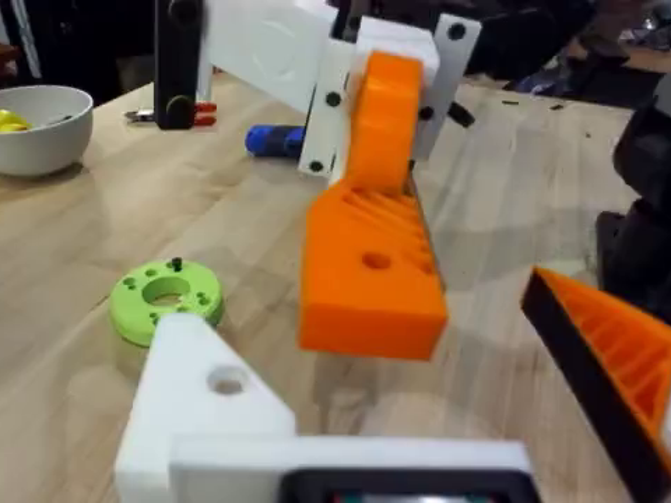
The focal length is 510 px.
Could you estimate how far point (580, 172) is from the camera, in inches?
about 26.5 in
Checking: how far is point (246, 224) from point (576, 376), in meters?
about 0.393 m
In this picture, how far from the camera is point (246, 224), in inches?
about 20.6 in
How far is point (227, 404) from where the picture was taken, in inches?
about 4.7 in
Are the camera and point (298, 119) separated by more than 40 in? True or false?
false
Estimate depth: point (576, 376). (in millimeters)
about 176 mm
